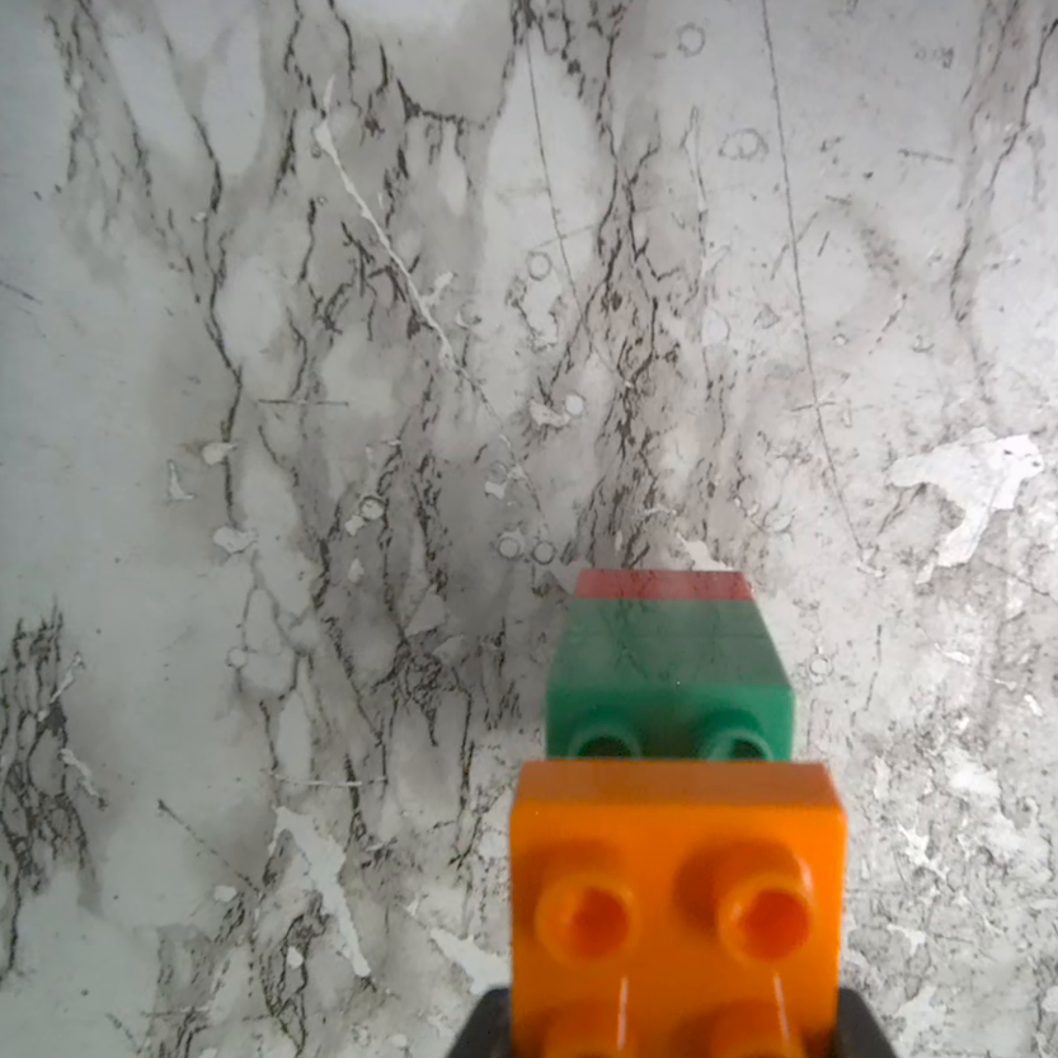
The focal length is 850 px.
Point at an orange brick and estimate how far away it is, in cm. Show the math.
Position in the image: (675, 861)
Opposite edges: (513, 1025), (831, 1025)
Apparent size = 831 - 513 = 318 px
True size ≈ 2.8 cm
Distance = focal length · true size / apparent size = 850 · 2.8 / 318 = 7.5 cm
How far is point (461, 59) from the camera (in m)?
0.171
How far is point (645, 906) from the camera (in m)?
0.074
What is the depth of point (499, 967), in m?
0.216
